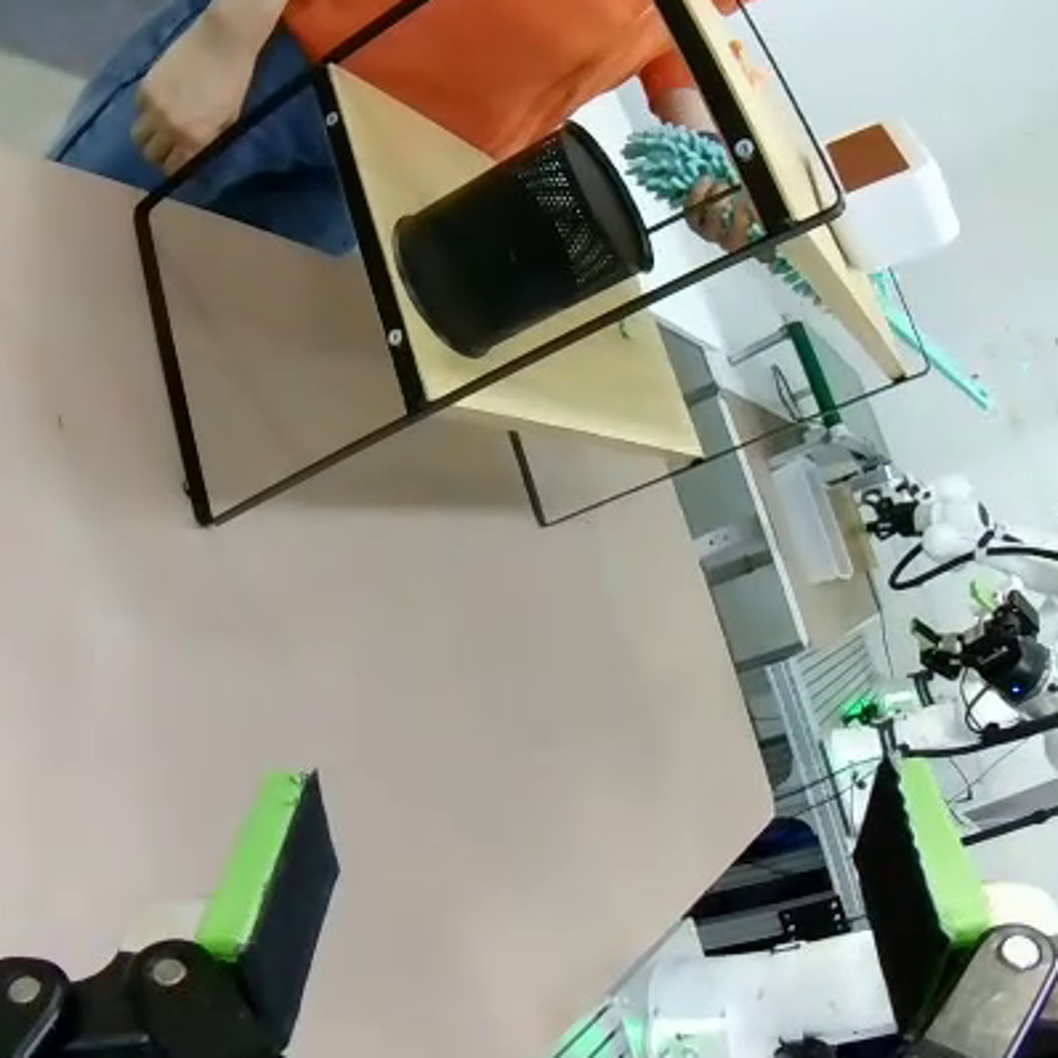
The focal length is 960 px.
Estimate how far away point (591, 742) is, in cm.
90.4
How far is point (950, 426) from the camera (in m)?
2.860
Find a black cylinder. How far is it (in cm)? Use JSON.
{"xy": [543, 229], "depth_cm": 40.3}
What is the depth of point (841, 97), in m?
2.480
